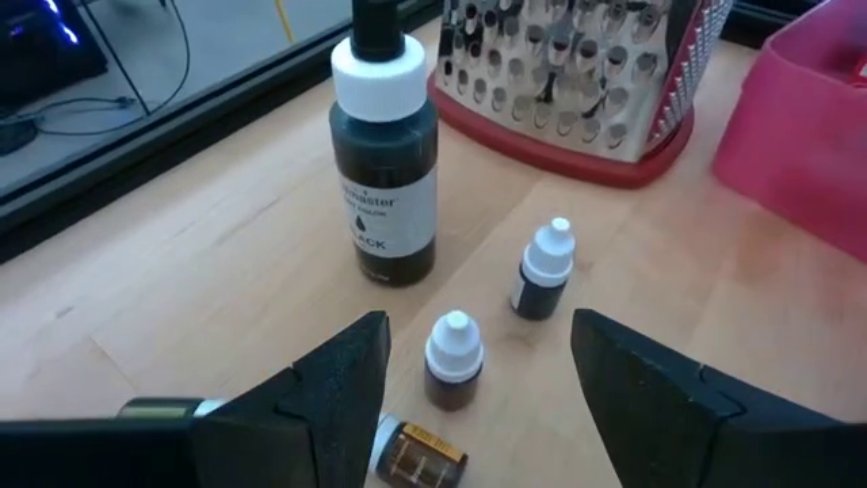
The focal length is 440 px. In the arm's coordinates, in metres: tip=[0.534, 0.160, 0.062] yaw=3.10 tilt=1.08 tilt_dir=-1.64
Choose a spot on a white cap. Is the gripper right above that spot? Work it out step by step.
White cap: pixel (454, 359)
Spot straight below the gripper: (467, 373)
Offset right in the image ~ -0.004 m
Offset up in the image ~ 0.002 m
Image right, in the arm's axes = (cos(yaw), sin(yaw)) = (cos(3.10), sin(3.10)) = (-0.999, 0.042)
Image up, in the arm's axes = (-sin(yaw), cos(yaw)) = (-0.042, -0.999)
Move = offset right * image right + offset up * image up = -0.004 * (-0.999, 0.042) + 0.002 * (-0.042, -0.999) = (0.004, -0.002) m
Target = tip + move = (0.534, 0.160) + (0.004, -0.002) = (0.538, 0.158) m
Distance to move = sqrt(0.004**2 + (-0.002)**2) = 0.004 m
Lined up (within 0.02 m)? 0.004 < 0.02, so yes
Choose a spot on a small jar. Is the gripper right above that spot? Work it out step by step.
Small jar: pixel (412, 456)
Spot straight below the gripper: (467, 373)
Offset right in the image ~ -0.016 m
Offset up in the image ~ -0.019 m
Image right, in the arm's axes = (cos(yaw), sin(yaw)) = (cos(3.10), sin(3.10)) = (-0.999, 0.042)
Image up, in the arm's axes = (-sin(yaw), cos(yaw)) = (-0.042, -0.999)
Move = offset right * image right + offset up * image up = -0.016 * (-0.999, 0.042) + (-0.019) * (-0.042, -0.999) = (0.017, 0.018) m
Target = tip + move = (0.534, 0.160) + (0.017, 0.018) = (0.551, 0.178) m
Distance to move = sqrt(0.017**2 + 0.018**2) = 0.025 m
Lined up (within 0.02 m)? 0.025 >= 0.02, so no
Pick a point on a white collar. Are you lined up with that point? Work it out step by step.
White collar: pixel (379, 90)
Spot straight below the gripper: (467, 373)
Offset right in the image ~ -0.027 m
Offset up in the image ~ 0.053 m
Image right, in the arm's axes = (cos(yaw), sin(yaw)) = (cos(3.10), sin(3.10)) = (-0.999, 0.042)
Image up, in the arm's axes = (-sin(yaw), cos(yaw)) = (-0.042, -0.999)
Move = offset right * image right + offset up * image up = -0.027 * (-0.999, 0.042) + 0.053 * (-0.042, -0.999) = (0.025, -0.054) m
Target = tip + move = (0.534, 0.160) + (0.025, -0.054) = (0.559, 0.106) m
Distance to move = sqrt(0.025**2 + (-0.054)**2) = 0.060 m
Lined up (within 0.02 m)? 0.060 >= 0.02, so no
